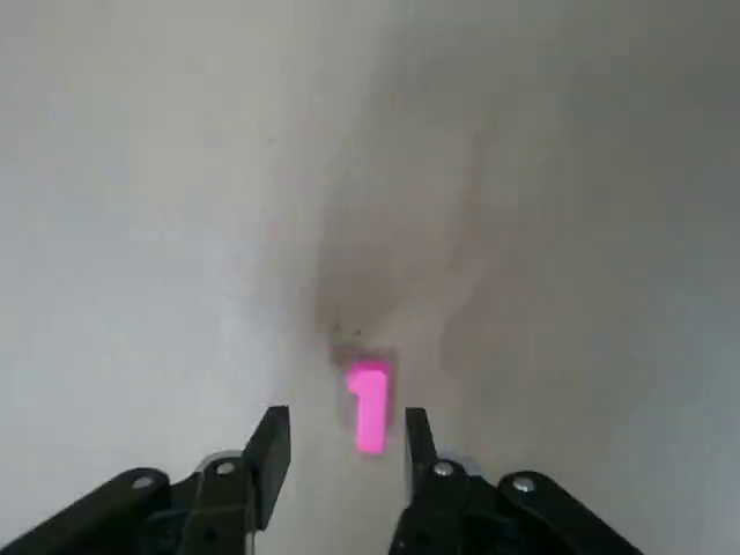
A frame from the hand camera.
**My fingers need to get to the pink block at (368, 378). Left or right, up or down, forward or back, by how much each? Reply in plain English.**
For the jaws to reach the pink block at (368, 378), they need to travel 0.6 cm right, 1.1 cm up and 2.1 cm forward.

